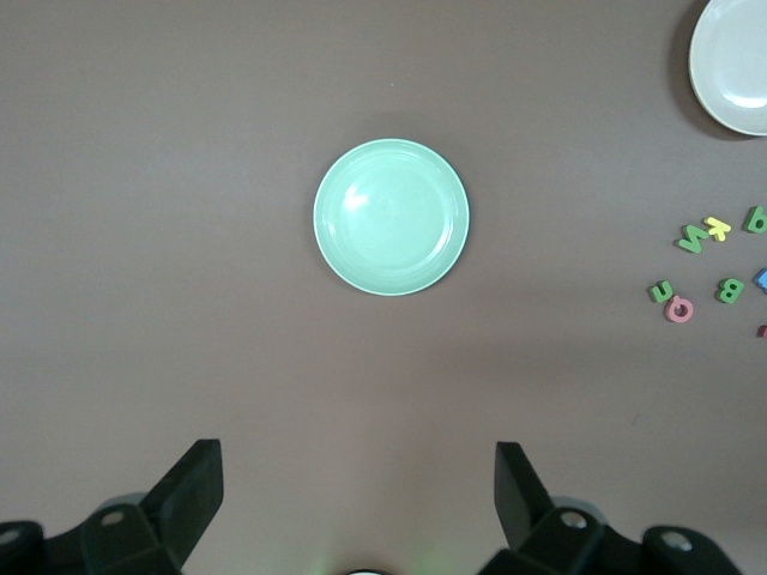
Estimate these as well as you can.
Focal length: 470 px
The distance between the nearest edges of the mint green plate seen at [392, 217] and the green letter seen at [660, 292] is 26 centimeters.
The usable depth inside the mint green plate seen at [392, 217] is 2 centimeters.
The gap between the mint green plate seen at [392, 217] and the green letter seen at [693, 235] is 28 centimeters.
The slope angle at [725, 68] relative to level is 4 deg.
